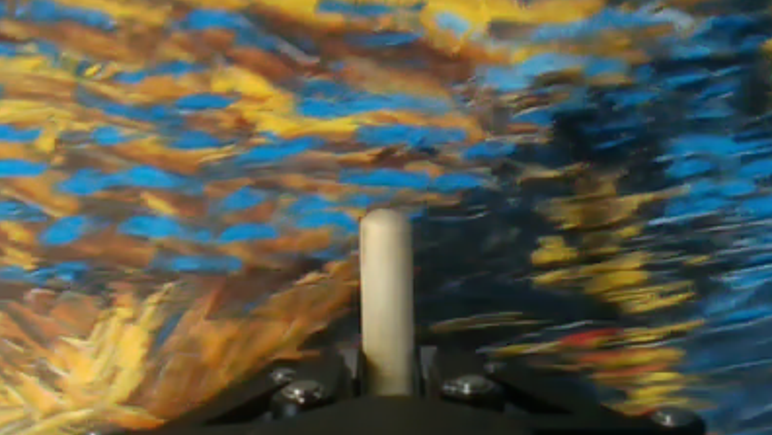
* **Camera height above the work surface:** 362 mm.
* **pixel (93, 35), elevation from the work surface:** 0 mm.
